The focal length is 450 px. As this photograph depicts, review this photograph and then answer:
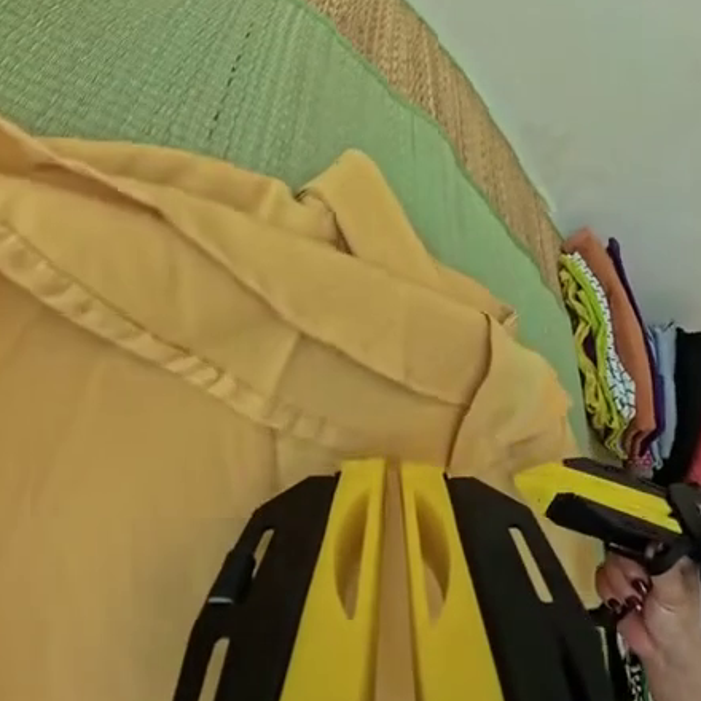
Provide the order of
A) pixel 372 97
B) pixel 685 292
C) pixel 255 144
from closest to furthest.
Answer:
pixel 255 144 < pixel 372 97 < pixel 685 292

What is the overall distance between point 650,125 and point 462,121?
41.7 centimetres

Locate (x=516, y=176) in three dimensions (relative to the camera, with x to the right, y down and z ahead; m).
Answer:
(0.291, -0.334, 0.780)

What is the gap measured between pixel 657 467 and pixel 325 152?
1197 millimetres

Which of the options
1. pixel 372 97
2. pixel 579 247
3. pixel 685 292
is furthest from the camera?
pixel 685 292

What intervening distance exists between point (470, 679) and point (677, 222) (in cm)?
118.6

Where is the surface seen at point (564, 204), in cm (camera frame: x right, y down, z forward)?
(45.6, -34.5, 92.1)

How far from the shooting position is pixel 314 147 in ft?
0.983

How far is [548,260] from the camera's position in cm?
82.3

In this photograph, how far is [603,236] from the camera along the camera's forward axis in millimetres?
987

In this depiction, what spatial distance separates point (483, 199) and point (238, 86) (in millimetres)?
385

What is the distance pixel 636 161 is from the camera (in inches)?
30.48

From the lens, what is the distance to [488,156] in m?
0.651

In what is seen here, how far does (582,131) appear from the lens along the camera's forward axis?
74.3cm

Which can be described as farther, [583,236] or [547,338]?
[583,236]

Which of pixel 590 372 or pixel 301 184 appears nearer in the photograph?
pixel 301 184

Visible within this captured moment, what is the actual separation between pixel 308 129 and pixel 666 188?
2.933 ft

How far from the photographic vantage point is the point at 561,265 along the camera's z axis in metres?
0.884

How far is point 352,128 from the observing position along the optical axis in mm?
347

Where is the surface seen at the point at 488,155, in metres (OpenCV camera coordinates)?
(0.199, -0.308, 0.653)

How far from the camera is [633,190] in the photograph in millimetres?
844

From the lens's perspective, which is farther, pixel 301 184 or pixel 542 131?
pixel 542 131

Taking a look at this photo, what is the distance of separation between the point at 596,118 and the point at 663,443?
33.28 inches
